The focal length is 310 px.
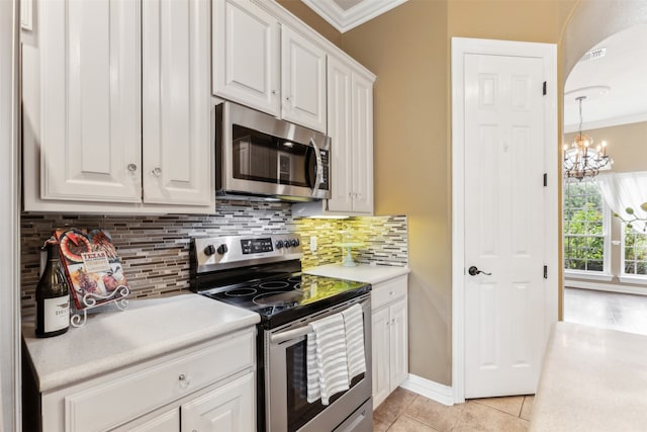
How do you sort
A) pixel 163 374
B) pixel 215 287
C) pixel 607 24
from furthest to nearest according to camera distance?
pixel 607 24, pixel 215 287, pixel 163 374

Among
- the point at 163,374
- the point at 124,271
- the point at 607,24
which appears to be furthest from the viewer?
the point at 607,24

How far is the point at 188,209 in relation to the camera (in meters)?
1.38

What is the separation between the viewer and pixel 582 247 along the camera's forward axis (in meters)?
5.93

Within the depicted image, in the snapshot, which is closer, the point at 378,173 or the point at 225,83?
the point at 225,83

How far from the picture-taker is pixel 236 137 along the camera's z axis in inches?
59.4

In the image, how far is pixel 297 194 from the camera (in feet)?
5.94

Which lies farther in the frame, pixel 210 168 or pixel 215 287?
pixel 215 287

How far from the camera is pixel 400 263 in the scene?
2.39 metres

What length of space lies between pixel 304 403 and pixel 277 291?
1.75 ft

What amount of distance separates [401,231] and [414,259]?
0.23 m

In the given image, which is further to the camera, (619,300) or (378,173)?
(619,300)

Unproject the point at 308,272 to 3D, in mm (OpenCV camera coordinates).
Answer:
(-106, 409, 2252)

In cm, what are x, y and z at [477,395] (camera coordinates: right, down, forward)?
(109, 126, 220)

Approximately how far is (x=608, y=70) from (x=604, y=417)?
454 cm

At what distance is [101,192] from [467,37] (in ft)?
7.84

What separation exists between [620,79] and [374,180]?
3727 mm

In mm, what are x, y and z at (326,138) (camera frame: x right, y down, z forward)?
(16, -505, 2021)

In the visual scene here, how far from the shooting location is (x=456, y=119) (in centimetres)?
218

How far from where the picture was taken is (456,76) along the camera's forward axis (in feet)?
7.14

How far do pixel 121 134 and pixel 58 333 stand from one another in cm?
72

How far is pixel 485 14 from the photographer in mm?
2191

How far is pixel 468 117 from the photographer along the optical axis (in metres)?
2.19
